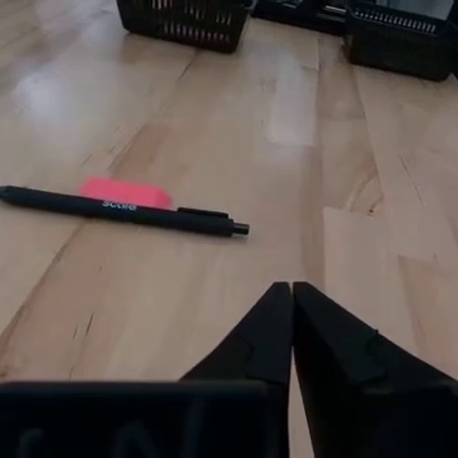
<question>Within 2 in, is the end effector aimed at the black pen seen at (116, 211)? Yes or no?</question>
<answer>no</answer>
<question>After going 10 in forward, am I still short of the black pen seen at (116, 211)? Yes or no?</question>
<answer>no</answer>
